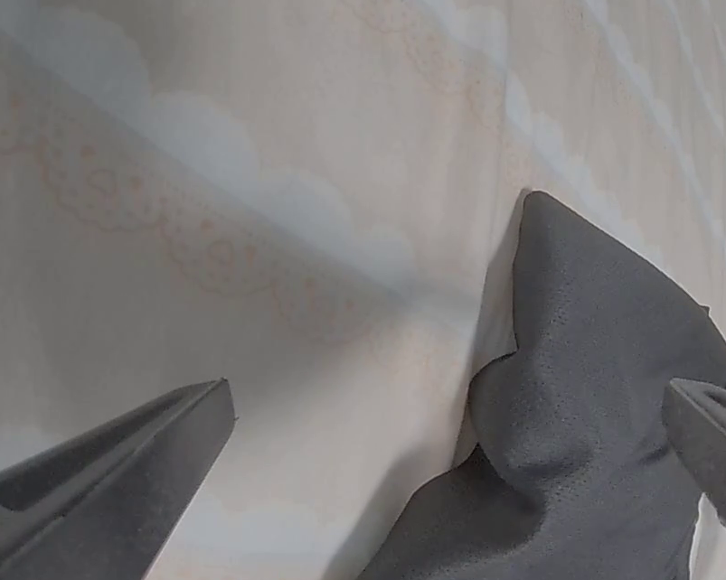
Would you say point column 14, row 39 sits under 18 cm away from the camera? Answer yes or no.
Yes
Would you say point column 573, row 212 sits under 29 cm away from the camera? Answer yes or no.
Yes
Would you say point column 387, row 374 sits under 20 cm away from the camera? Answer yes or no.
Yes
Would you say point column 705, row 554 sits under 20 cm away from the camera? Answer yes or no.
No
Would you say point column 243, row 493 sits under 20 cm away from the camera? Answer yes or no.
Yes
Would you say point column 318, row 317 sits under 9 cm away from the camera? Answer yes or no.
No
